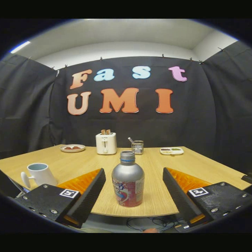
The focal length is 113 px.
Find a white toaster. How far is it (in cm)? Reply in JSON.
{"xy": [105, 143], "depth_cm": 72.5}
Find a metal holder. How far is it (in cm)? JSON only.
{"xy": [138, 146], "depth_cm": 71.9}
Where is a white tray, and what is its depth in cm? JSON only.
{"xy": [172, 151], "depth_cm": 69.5}
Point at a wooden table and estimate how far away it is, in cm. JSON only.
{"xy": [211, 167], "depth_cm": 38.4}
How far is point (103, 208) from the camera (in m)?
0.203
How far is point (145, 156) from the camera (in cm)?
67.0
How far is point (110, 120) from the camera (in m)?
0.995
